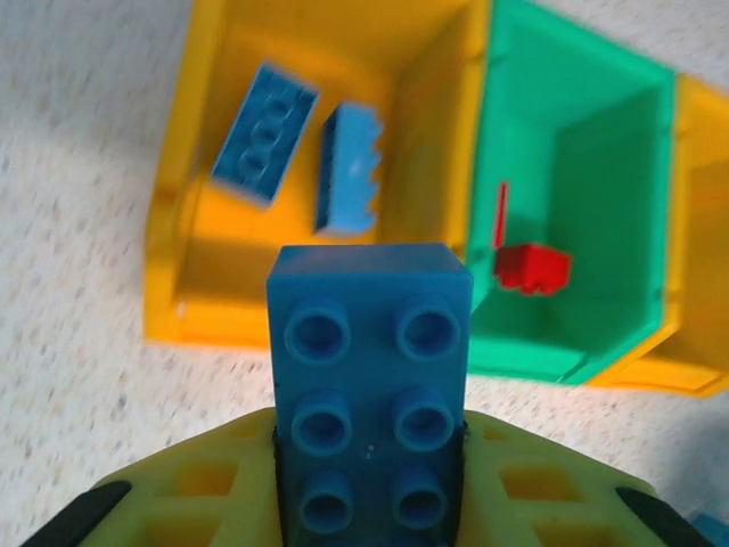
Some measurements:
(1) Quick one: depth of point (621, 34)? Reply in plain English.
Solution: The camera sees point (621, 34) at a depth of 13.2in.
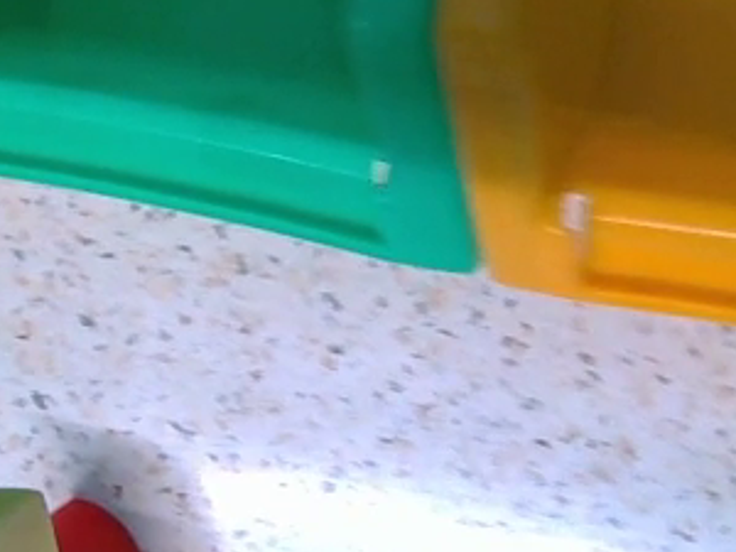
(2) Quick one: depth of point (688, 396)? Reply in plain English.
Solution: The camera sees point (688, 396) at a depth of 7.2in.
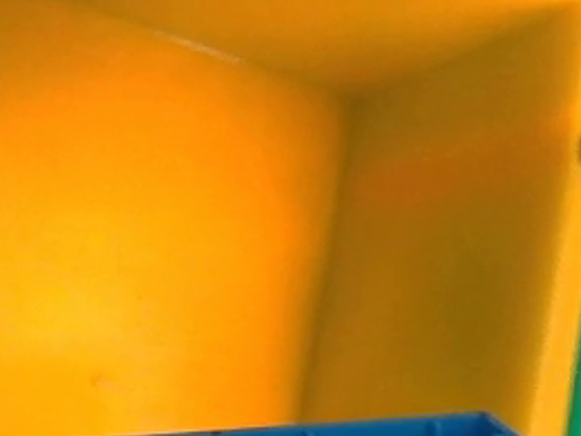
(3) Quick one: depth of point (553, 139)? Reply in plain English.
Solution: The camera sees point (553, 139) at a depth of 5.9in.
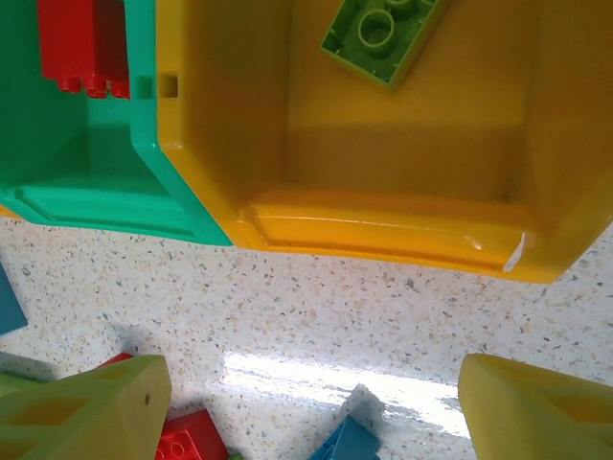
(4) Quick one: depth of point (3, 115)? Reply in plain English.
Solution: The camera sees point (3, 115) at a depth of 6.8in.
